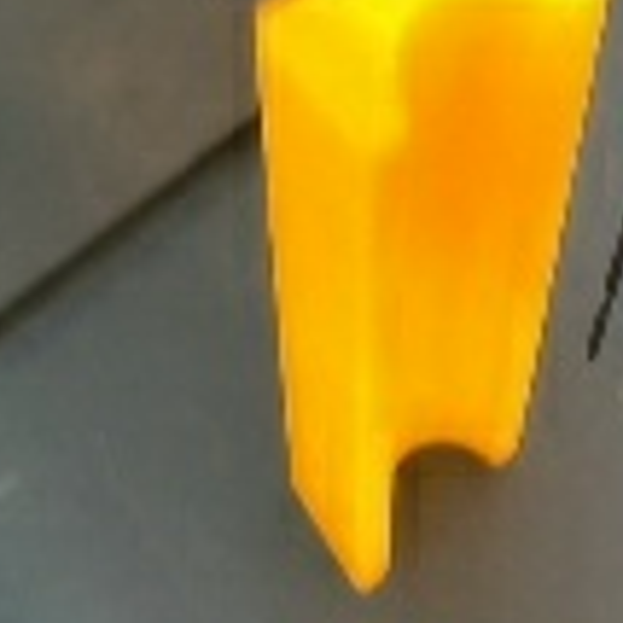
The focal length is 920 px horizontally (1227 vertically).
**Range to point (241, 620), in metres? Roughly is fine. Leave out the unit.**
0.20

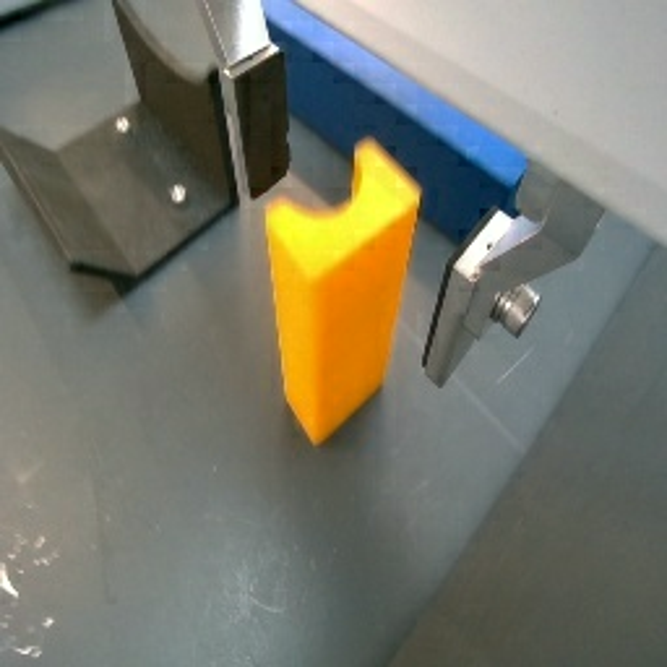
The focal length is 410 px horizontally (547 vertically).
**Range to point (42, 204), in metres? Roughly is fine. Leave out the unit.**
0.23

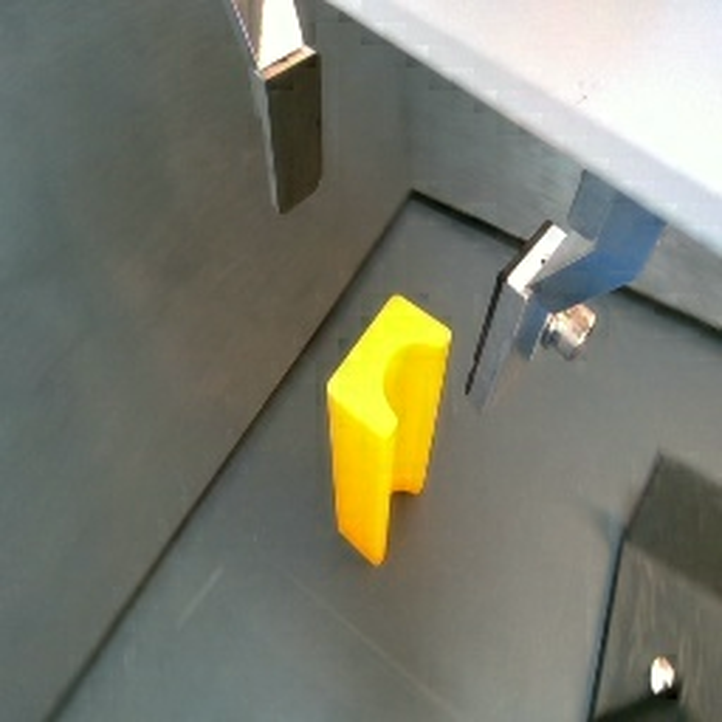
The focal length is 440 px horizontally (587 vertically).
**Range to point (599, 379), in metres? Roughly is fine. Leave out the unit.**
0.29

